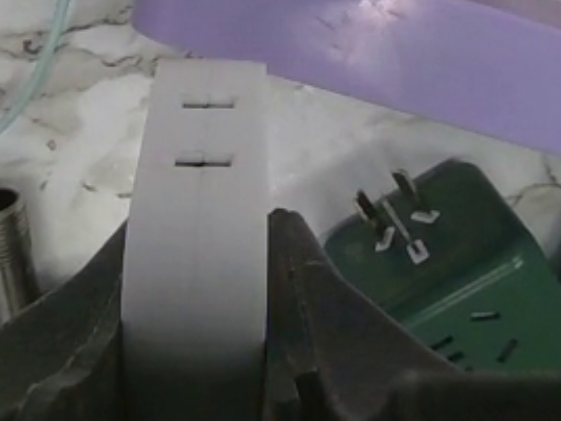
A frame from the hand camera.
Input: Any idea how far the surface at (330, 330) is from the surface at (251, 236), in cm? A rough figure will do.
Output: 2 cm
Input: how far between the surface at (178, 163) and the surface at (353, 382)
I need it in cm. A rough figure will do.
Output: 5 cm
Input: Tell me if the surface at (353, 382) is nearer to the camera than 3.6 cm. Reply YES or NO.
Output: NO
